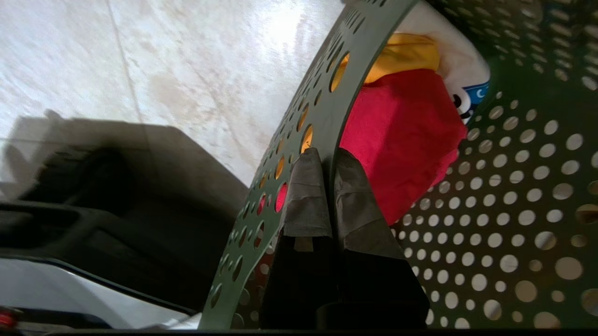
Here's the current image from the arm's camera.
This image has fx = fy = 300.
Which is further off, the point at column 131, row 177 or the basket @ column 490, row 219? point at column 131, row 177
distance from camera to the point at column 183, row 255 (mm)? Digits only. 422
I wonder if the point at column 485, row 244 is further away from the camera than the point at column 213, row 112. Answer yes or no. no
How far off is the point at column 167, row 30 from whoever took this picture (mm)? Digits only. 396
Say the depth of the point at column 295, row 76. Answer in mm. Digits only. 416
What is the direct line distance between the point at column 485, row 244 and the basket @ column 490, row 219 (mm)? Digits only. 20
Estimate the real-world distance between the point at column 183, row 255 and the point at column 295, row 76. Answer in mm. Digits only. 293
